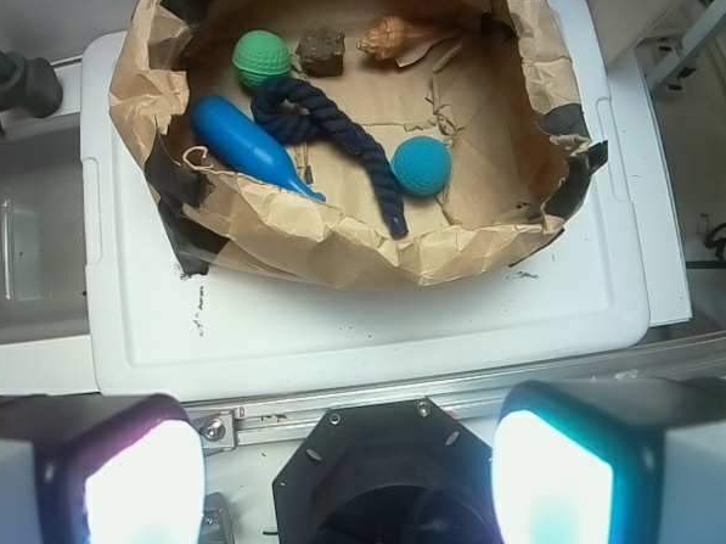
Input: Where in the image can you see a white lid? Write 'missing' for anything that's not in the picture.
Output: (369, 332)
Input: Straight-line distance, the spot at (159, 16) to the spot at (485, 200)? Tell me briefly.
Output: Straight-line distance, the spot at (159, 16) to the spot at (485, 200): 238 mm.
